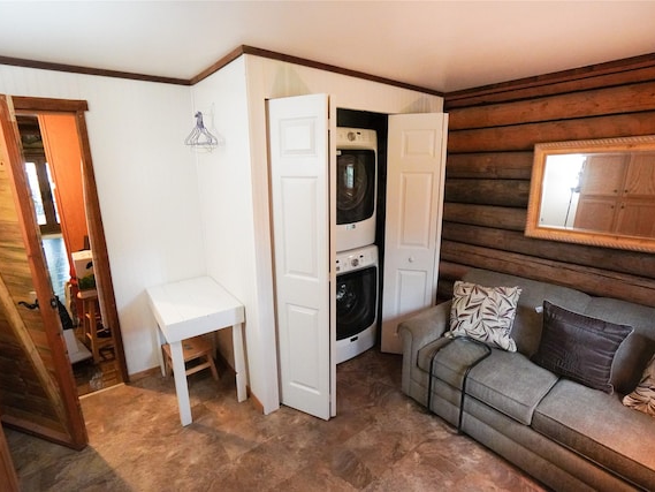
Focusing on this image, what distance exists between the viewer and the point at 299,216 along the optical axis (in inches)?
81.1

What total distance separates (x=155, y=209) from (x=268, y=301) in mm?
1225

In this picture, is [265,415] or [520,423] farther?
[265,415]

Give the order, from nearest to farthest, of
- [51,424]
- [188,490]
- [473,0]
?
[473,0] → [188,490] → [51,424]

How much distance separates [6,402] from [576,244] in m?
3.98

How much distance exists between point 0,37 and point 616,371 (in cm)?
370

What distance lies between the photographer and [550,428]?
174cm

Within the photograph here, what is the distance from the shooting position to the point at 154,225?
105 inches

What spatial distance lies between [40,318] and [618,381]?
3277 mm

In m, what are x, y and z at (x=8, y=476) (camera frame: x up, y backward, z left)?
(-0.88, -1.29, 1.22)

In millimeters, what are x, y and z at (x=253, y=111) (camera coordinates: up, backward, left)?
(764, -1927, 419)

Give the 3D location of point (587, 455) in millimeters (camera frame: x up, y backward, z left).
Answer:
(-999, -1624, -1240)

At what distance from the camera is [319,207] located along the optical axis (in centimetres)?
198

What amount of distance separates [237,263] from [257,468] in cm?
125

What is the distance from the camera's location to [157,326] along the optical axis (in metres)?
2.77

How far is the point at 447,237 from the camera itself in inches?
123

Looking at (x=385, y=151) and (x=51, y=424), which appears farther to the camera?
(x=385, y=151)

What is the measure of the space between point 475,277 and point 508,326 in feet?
1.67

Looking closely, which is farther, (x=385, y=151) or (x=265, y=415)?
(x=385, y=151)

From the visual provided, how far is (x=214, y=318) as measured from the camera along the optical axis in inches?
88.6

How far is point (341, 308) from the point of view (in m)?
2.84

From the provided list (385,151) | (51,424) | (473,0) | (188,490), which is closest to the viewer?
(473,0)

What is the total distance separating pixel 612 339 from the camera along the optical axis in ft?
6.17
